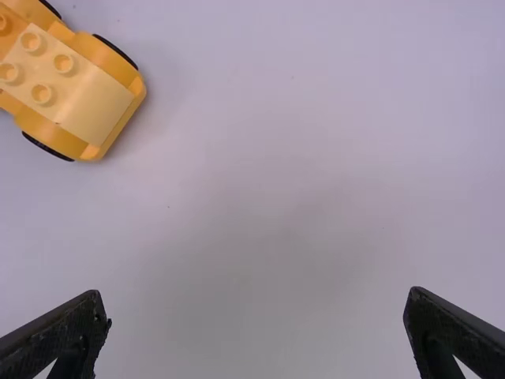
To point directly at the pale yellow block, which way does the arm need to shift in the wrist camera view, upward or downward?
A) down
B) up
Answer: B
